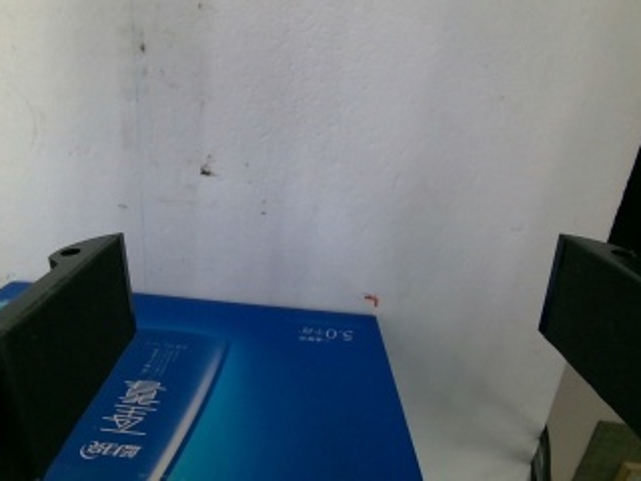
From the camera, how far is pixel <517, 21>? Roughly is fine. Answer in a sentence.

Relative to the camera, pixel <517, 21> sits at a depth of 24 cm.

Locate a carton with one point.

<275, 399>

How distant is pixel <587, 41> from pixel <335, 177>? Roughly is fine. Answer in a sentence.

A string stretched from pixel <335, 177> to pixel <587, 41> would measure 16 cm.

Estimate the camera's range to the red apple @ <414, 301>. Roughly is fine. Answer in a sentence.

I can't answer that: there isn't a red apple in the photo.

